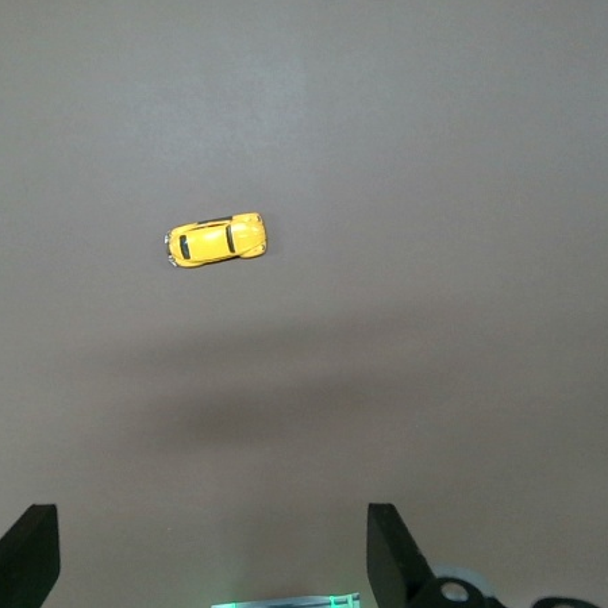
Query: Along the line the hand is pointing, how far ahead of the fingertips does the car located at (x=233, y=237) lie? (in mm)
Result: about 402 millimeters
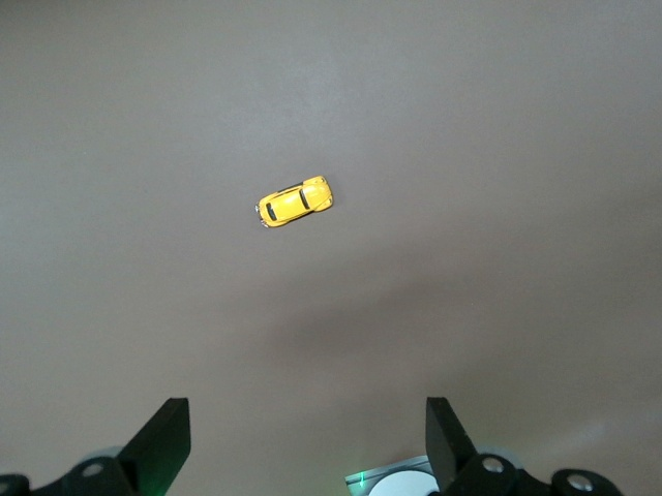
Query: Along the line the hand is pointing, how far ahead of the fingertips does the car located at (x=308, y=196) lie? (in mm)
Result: about 402 millimeters
